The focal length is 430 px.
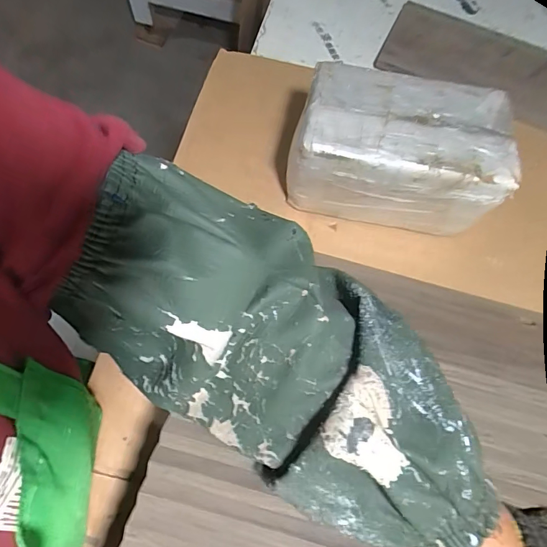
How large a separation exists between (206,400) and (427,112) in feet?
1.061

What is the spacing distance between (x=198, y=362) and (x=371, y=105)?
30.0 cm

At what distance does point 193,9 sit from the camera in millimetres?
1640

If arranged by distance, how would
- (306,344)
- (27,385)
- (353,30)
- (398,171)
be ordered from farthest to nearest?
(353,30), (398,171), (306,344), (27,385)

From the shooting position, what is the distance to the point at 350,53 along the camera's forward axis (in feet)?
1.885

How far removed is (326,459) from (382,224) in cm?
29.7

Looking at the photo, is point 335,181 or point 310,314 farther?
point 335,181

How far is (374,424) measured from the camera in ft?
0.731

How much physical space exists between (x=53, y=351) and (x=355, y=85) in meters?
0.346

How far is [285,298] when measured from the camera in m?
0.241

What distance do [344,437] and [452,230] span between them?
309 millimetres

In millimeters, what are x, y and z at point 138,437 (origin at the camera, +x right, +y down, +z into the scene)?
(-119, 145, 378)

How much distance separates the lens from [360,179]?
1.302 ft

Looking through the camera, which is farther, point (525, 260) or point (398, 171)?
point (525, 260)

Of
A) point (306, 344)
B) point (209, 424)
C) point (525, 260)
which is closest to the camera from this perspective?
point (306, 344)

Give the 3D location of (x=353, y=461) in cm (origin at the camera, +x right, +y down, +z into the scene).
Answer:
(4.1, 9.5, 21.6)

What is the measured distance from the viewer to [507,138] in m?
0.393

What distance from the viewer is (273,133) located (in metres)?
0.505

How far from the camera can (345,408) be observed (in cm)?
22.3

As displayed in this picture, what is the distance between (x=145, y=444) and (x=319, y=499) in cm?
19.9

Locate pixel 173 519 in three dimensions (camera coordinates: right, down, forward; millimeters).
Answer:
(-62, 153, 264)

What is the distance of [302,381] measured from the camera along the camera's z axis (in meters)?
0.235

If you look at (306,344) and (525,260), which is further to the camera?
(525,260)
